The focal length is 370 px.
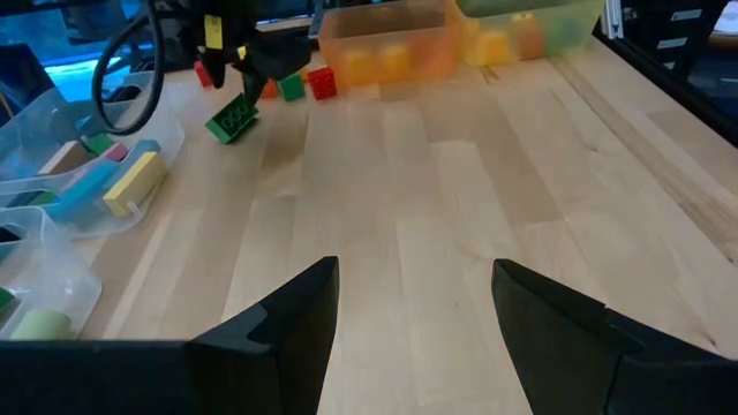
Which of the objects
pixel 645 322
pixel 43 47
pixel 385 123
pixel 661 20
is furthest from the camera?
pixel 43 47

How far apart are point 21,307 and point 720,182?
604 mm

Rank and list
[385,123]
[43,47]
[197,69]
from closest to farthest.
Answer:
[385,123], [197,69], [43,47]

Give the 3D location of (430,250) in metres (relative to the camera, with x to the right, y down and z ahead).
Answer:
(0.048, 0.032, 0.306)

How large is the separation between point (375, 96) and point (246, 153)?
18.5 cm

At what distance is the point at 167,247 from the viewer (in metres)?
0.346

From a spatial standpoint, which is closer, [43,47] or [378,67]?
[378,67]

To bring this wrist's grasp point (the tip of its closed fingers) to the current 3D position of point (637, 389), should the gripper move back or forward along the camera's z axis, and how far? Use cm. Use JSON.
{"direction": "back", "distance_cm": 5.6}

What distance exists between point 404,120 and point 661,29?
51.1 centimetres

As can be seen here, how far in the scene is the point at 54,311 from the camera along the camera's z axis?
0.897 feet

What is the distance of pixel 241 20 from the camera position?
0.359 m

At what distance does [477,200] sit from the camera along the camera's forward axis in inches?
13.39

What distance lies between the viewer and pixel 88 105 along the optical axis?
1.643 ft

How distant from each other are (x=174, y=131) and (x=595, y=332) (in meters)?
0.518

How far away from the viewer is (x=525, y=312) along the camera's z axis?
0.085 metres

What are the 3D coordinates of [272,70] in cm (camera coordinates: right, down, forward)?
(-9.6, -13.6, 35.8)

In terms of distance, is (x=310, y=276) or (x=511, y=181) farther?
(x=511, y=181)

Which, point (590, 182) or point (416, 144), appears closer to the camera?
point (590, 182)

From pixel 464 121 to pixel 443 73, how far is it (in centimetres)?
12.0

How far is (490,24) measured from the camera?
1.575 ft

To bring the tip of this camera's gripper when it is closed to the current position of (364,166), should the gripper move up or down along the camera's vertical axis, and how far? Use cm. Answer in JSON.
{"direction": "up", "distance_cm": 6.6}

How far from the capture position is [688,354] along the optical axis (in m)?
0.056

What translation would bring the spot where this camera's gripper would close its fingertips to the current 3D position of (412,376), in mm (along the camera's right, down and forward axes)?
(15, 87, 128)

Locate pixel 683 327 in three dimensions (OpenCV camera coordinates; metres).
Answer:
(0.200, 0.075, 0.237)

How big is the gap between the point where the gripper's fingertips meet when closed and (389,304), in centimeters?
17.4

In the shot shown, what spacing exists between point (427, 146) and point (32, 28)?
11.400 feet

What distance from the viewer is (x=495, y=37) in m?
0.494
